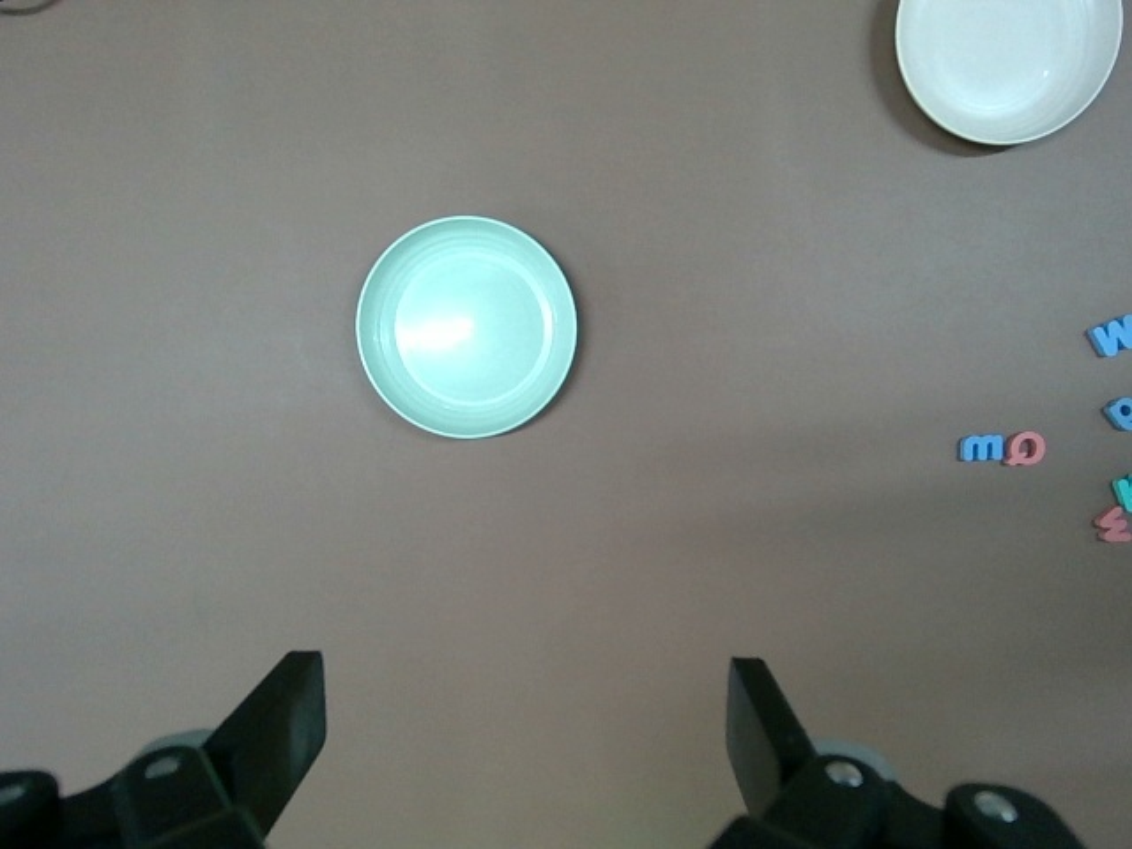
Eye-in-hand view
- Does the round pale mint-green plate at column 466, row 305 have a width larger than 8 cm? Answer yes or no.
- yes
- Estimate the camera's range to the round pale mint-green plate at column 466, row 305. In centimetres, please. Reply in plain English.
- From the lens, the round pale mint-green plate at column 466, row 305 is about 63.8 cm away.
